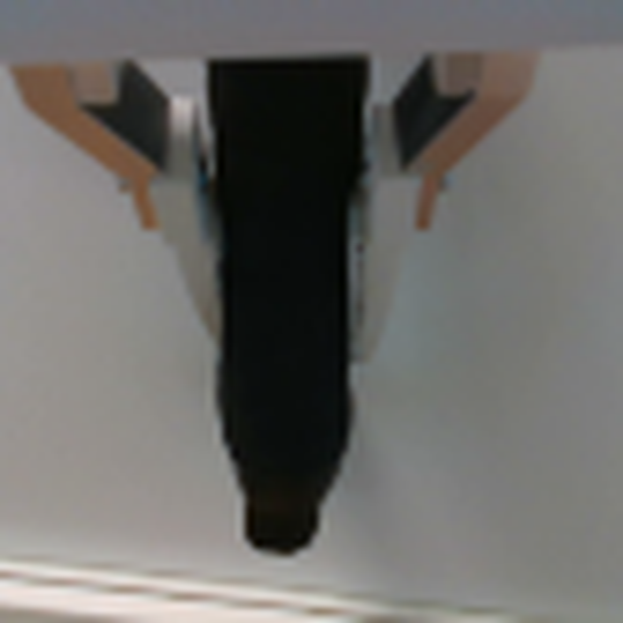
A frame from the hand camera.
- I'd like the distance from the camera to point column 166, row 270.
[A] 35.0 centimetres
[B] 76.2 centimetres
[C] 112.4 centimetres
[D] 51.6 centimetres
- [A] 35.0 centimetres
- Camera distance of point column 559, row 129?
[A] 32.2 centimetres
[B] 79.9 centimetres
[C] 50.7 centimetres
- [A] 32.2 centimetres
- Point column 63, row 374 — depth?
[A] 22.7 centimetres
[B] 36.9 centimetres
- [B] 36.9 centimetres
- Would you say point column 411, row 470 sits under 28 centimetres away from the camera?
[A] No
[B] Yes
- [A] No
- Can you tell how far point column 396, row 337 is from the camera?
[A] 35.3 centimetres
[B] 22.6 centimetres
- [A] 35.3 centimetres
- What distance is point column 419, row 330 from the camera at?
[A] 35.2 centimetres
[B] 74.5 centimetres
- [A] 35.2 centimetres
